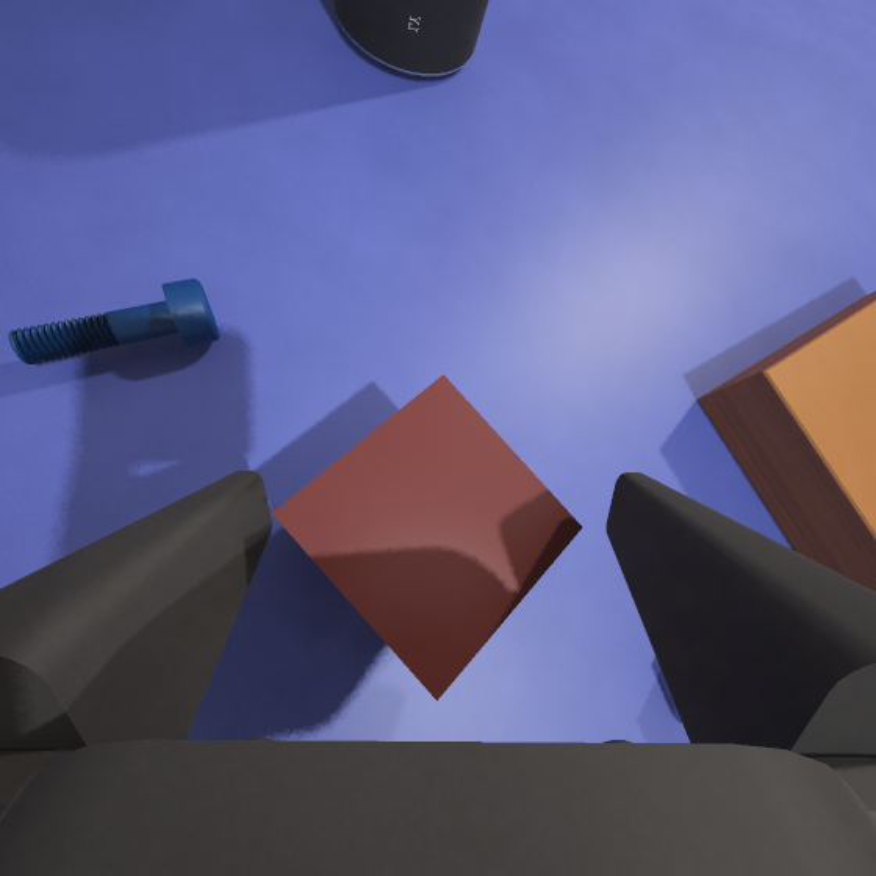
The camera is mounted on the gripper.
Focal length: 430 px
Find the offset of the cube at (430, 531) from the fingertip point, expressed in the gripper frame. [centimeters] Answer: left: 0.2 cm, down: 0.1 cm, back: 0.9 cm
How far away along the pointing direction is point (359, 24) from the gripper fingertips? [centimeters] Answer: 15.4 cm
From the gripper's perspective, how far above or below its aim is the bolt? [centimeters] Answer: up: 3.2 cm
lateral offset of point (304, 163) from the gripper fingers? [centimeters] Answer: left: 5.3 cm
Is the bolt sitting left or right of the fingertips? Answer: left
